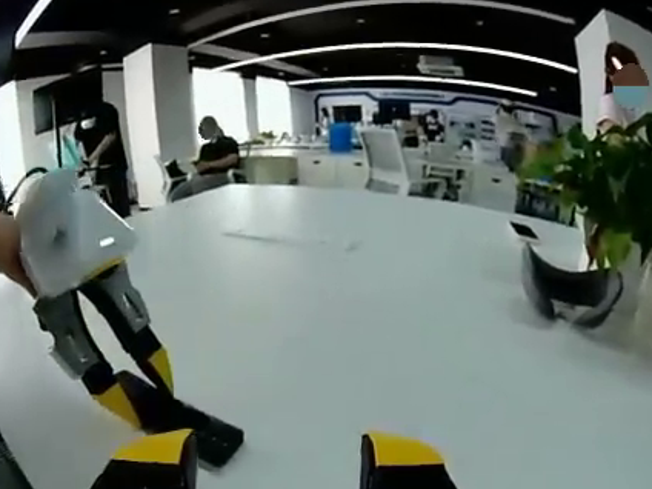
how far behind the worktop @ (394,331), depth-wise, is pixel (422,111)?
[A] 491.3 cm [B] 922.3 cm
A
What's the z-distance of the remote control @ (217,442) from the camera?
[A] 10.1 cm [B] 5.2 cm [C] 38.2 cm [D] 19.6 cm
D
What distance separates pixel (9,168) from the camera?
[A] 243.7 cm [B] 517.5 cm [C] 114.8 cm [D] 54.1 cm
A
